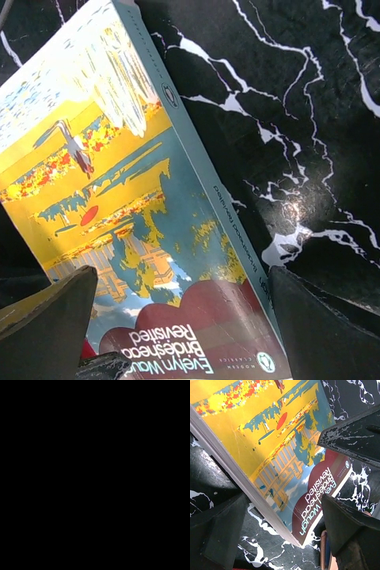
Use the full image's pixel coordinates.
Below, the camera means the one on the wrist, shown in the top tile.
Relative to the camera, the book located at [112, 182] sits at a depth of 0.155 metres.
The range from the camera to the point at [296, 117] is 0.125 metres.
The depth of the point at [186, 172] is 0.138 metres.
The z-distance from the camera to the point at [194, 150] is 0.143 metres.
The book located at [112, 182] and the point at [235, 282] sit about 0.077 metres from each other.
The point at [321, 183] has a depth from the camera of 0.130 metres.
